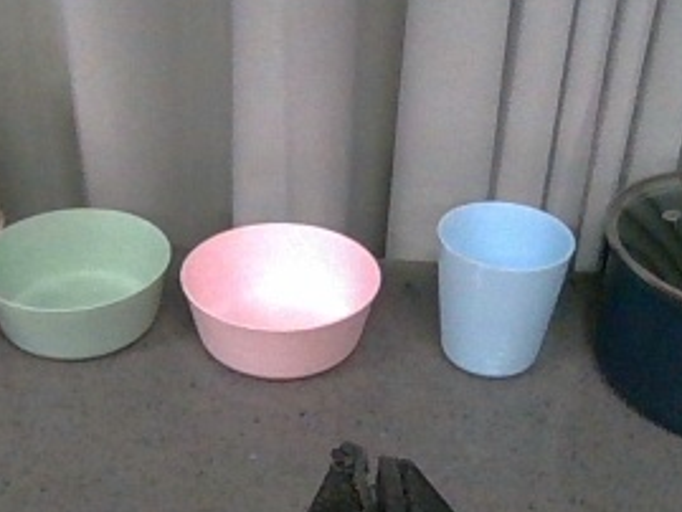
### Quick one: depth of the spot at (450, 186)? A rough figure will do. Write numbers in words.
Sixty-four centimetres

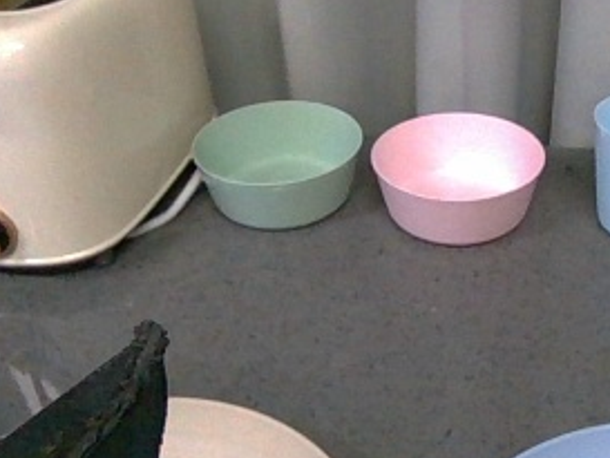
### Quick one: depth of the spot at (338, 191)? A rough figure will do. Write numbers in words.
Sixty centimetres

